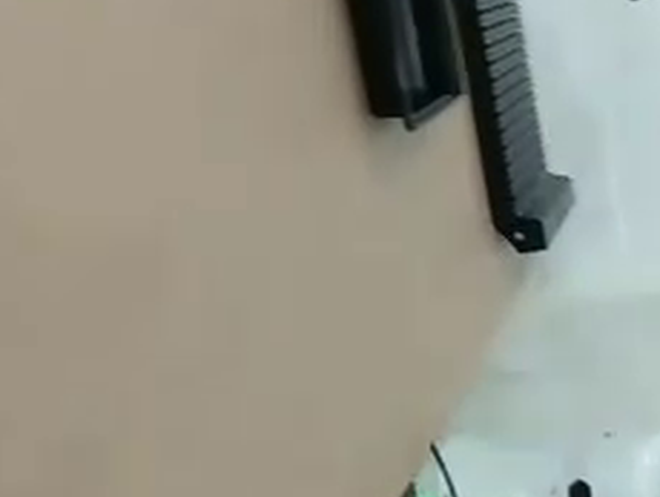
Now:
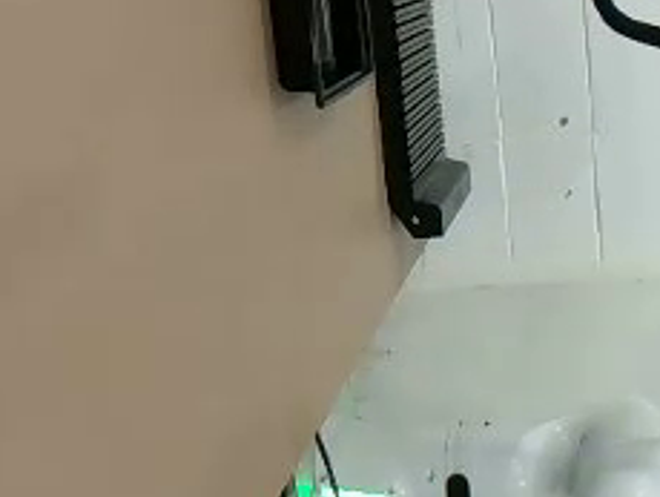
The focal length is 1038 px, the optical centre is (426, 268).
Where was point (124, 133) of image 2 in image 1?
[215, 167]
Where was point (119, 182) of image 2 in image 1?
[212, 213]
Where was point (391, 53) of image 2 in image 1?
[483, 73]
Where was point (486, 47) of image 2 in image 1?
[588, 62]
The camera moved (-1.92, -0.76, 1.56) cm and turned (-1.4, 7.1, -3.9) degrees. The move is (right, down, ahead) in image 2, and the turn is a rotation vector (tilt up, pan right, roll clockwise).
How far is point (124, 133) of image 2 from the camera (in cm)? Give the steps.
Same point in image 1: (215, 167)
Lens distortion: too large to triangulate
Estimated depth ~ 44.5 cm
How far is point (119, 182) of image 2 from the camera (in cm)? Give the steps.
Same point in image 1: (212, 213)
Lens distortion: too large to triangulate
Estimated depth ~ 43.9 cm
